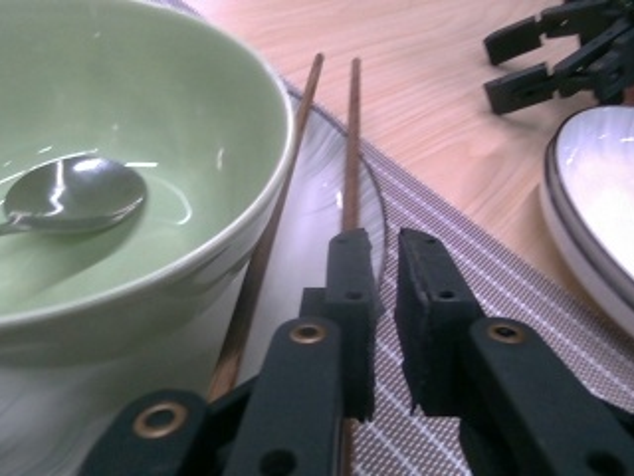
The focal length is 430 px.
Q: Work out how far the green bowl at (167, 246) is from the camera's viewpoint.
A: ~16.0 centimetres
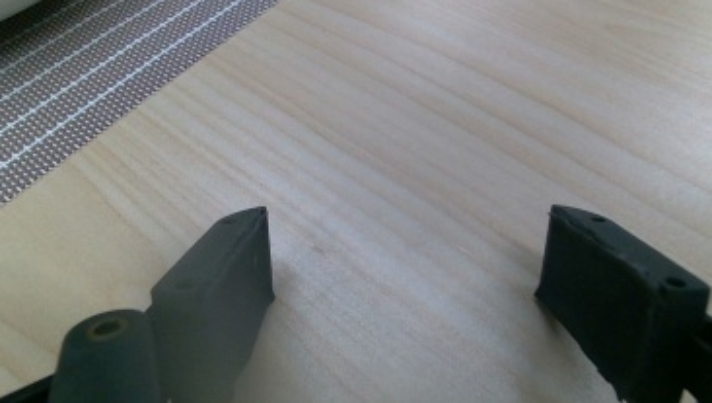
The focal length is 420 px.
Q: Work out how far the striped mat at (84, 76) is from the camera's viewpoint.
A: ~14.8 centimetres
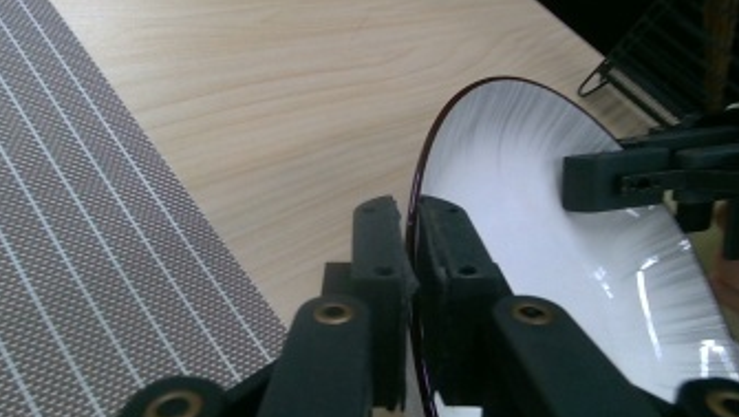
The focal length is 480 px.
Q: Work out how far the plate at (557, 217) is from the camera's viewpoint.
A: ~20.0 centimetres
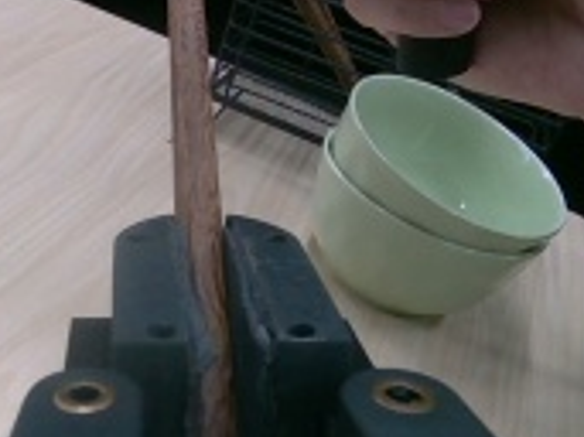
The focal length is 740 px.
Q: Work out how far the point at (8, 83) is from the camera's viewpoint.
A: ~47.1 centimetres
